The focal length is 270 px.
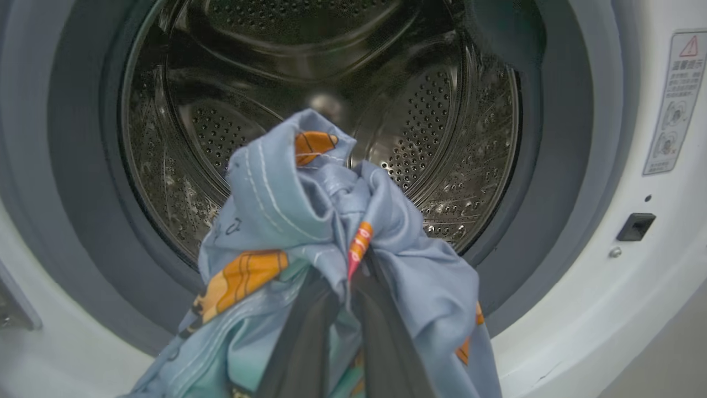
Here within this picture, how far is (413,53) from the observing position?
443 millimetres

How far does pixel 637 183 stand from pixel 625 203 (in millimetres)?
15

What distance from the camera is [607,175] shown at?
0.494 feet

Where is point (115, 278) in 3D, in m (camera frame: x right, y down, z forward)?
(-0.139, 0.053, 0.155)

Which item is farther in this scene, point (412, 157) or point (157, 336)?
point (412, 157)

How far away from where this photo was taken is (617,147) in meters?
0.142

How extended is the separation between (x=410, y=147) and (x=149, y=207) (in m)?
0.436

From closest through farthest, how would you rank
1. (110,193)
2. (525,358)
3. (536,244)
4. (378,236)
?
(378,236) → (110,193) → (536,244) → (525,358)

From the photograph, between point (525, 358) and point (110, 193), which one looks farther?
point (525, 358)

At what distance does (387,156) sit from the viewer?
534 mm

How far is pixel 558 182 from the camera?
0.578 feet

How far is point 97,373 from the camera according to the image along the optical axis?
17.4cm

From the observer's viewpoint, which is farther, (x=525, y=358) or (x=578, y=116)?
(x=525, y=358)

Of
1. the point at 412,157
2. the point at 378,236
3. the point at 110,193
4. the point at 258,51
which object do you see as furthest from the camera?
the point at 412,157

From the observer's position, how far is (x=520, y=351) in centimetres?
22.9

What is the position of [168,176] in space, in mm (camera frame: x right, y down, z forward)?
(-271, -20, 397)

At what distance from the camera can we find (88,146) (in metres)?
0.136

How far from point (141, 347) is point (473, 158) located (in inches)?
19.13

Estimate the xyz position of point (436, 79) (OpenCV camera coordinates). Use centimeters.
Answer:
(15.1, -19.3, 47.4)

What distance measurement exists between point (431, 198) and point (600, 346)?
0.350 metres

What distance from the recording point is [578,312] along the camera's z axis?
214mm

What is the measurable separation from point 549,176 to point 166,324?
0.283m

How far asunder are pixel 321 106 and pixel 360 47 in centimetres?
11.3
